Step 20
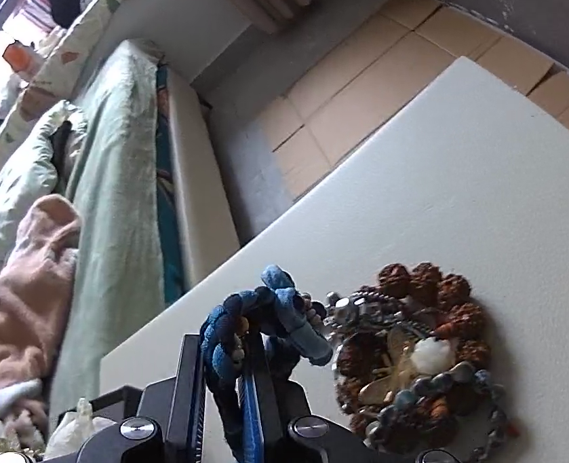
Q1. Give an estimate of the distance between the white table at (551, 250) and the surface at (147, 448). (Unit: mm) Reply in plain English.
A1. Close to 192 millimeters.

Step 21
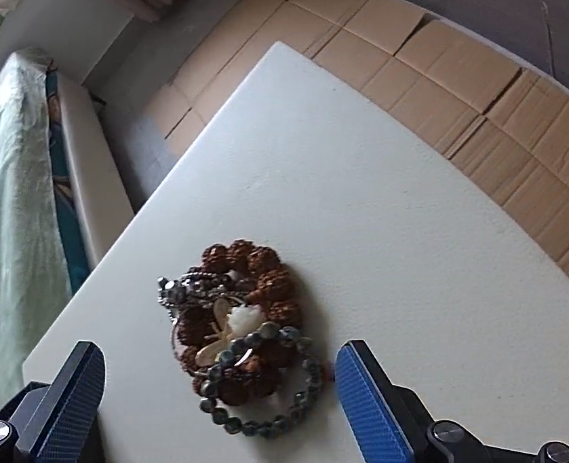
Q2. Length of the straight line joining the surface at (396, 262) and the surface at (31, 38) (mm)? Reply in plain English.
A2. It comes to 1697 millimeters.

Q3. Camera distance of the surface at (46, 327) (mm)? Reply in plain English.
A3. Estimated at 482 millimeters.

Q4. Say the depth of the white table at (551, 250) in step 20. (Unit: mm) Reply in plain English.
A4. Close to 175 millimeters.

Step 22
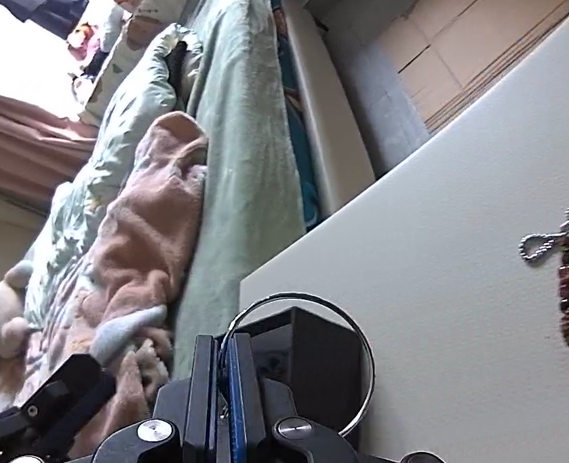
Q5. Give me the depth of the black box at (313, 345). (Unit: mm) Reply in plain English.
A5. It's roughly 223 millimeters from the lens.

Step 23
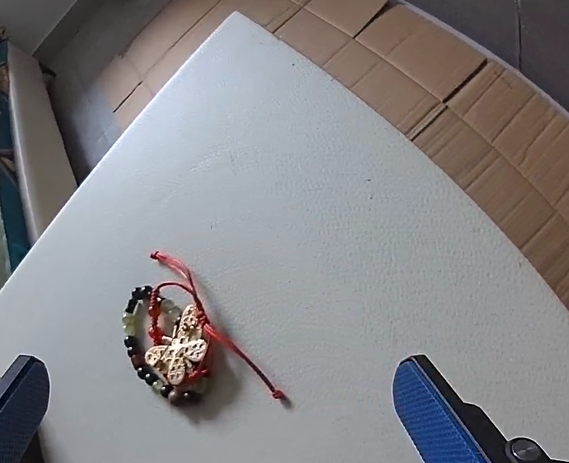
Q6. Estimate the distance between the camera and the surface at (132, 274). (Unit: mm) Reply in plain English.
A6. Close to 245 millimeters.

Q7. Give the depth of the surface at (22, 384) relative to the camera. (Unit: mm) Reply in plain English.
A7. 81 millimeters, roughly.

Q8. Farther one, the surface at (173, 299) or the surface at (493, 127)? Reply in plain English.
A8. The surface at (493, 127) is the farther one.

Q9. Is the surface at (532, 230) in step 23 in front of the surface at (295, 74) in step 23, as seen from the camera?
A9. no

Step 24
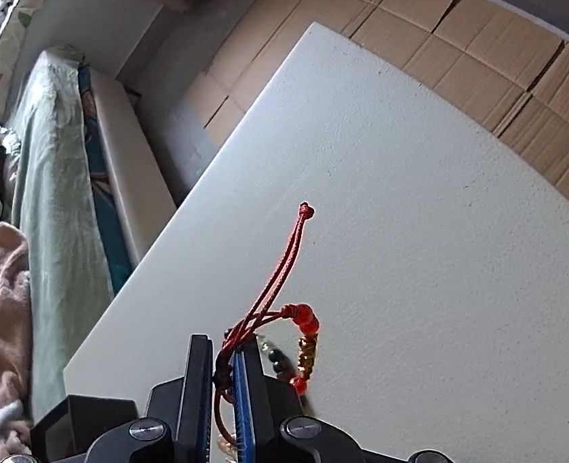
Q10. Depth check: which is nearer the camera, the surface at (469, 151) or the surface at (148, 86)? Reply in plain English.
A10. The surface at (469, 151) is closer.

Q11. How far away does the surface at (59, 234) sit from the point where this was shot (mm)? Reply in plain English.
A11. Approximately 604 millimeters.

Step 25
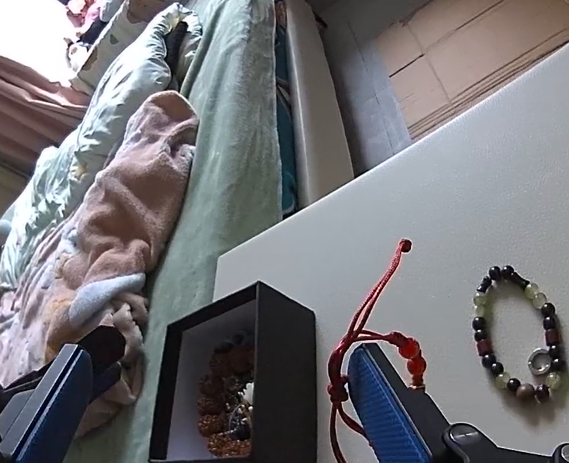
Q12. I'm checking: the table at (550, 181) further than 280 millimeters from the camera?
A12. no

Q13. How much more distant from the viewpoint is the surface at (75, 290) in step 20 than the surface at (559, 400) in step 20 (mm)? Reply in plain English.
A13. 389 millimeters more distance.

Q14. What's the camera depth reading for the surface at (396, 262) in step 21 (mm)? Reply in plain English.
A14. That's 197 millimeters.

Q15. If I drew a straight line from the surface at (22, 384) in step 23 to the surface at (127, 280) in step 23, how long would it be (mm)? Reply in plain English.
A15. My estimate is 168 millimeters.

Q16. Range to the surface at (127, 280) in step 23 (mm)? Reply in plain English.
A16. The surface at (127, 280) in step 23 sits about 245 millimeters away.

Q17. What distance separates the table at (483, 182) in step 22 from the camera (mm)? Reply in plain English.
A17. Close to 226 millimeters.

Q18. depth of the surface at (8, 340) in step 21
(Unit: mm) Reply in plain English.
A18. Approximately 447 millimeters.

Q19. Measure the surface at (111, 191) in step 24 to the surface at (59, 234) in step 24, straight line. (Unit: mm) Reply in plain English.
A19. Close to 272 millimeters.

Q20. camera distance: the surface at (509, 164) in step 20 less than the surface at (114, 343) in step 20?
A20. yes

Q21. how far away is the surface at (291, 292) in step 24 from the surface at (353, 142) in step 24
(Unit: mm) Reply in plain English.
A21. 89 millimeters or so.

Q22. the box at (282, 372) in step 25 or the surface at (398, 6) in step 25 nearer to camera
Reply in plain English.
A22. The nearer one is the box at (282, 372) in step 25.

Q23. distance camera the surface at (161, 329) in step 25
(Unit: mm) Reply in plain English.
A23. It's roughly 440 millimeters from the lens.

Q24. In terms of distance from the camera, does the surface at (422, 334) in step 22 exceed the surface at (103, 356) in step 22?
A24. no

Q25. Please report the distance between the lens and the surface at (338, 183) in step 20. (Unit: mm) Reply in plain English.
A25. 298 millimeters.

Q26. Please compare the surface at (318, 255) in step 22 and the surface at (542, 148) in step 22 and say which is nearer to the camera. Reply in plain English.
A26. the surface at (542, 148) in step 22

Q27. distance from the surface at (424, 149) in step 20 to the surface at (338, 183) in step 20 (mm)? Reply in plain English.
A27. About 69 millimeters apart.

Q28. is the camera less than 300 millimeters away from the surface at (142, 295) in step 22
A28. no

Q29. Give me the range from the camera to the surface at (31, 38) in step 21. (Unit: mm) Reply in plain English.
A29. It's about 1300 millimeters away.

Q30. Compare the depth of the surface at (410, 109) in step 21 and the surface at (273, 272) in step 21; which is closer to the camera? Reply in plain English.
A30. Closer: the surface at (273, 272) in step 21

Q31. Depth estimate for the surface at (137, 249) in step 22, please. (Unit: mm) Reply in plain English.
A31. Estimated at 533 millimeters.

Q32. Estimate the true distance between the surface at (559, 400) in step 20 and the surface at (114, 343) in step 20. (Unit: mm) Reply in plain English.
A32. It comes to 437 millimeters.

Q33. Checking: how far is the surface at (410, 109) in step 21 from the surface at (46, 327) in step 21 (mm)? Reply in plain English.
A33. 702 millimeters

